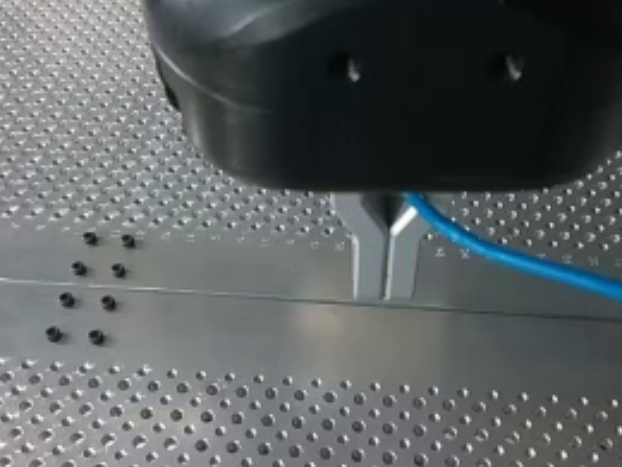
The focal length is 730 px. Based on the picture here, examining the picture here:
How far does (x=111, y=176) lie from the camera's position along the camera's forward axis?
630mm

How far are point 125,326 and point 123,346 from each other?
0.052ft

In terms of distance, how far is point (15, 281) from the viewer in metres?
0.555

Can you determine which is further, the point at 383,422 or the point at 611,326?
the point at 611,326

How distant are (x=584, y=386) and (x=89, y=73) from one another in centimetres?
53.5

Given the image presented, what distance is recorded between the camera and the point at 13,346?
20.33 inches

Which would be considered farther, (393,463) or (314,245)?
(314,245)

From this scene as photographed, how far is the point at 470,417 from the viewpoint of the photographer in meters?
0.478

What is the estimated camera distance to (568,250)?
573 millimetres

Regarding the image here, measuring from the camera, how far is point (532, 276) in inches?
21.85

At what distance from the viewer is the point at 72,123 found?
0.675 metres

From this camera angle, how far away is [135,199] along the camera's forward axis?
610 millimetres

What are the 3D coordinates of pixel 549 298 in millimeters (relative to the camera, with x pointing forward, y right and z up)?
(542, 179, -49)

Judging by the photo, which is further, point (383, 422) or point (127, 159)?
point (127, 159)

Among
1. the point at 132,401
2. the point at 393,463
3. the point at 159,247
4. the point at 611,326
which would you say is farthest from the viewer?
the point at 159,247

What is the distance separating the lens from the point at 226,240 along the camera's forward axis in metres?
0.581

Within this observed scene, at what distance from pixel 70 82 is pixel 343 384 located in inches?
16.43

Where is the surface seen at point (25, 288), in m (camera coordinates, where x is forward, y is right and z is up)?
(0.550, -0.213, -0.041)

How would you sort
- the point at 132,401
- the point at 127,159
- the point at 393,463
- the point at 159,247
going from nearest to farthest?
the point at 393,463
the point at 132,401
the point at 159,247
the point at 127,159

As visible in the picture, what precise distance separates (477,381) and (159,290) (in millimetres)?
242

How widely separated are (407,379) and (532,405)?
0.084 metres

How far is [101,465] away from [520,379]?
0.282 meters

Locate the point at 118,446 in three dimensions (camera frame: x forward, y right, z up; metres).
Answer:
(0.465, -0.122, -0.136)
